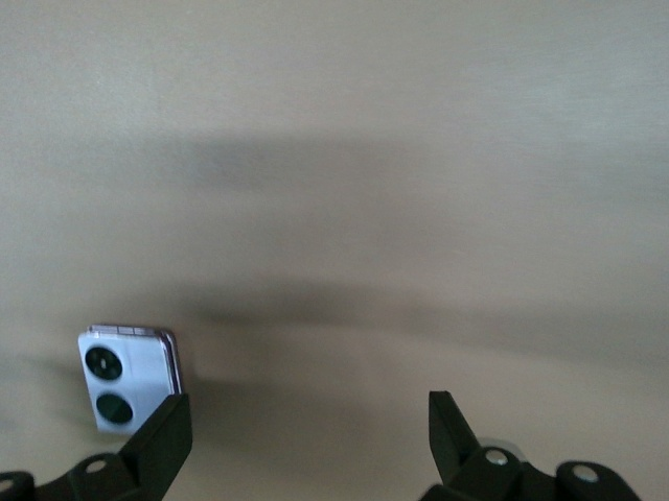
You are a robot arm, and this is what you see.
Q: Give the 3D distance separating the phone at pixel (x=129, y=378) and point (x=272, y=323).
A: Around 0.117 metres.
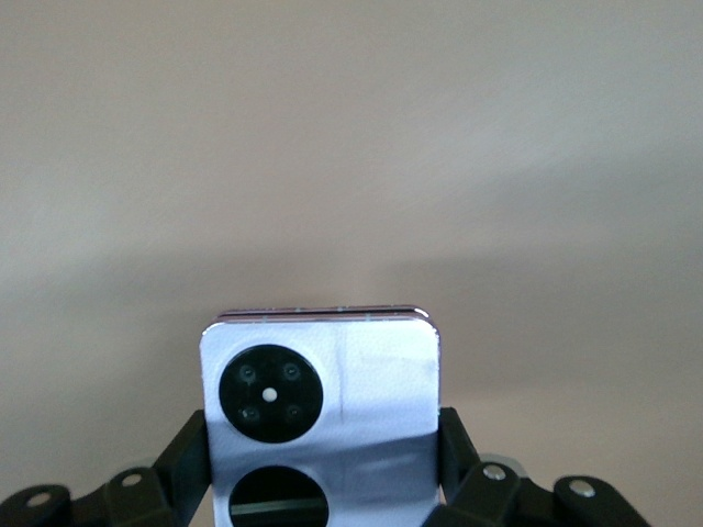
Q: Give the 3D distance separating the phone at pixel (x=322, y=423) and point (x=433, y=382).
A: Around 0.036 metres.
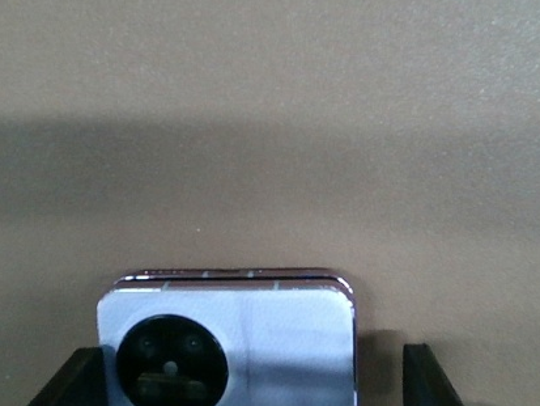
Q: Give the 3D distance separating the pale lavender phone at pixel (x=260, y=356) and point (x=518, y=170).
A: Around 0.089 metres.
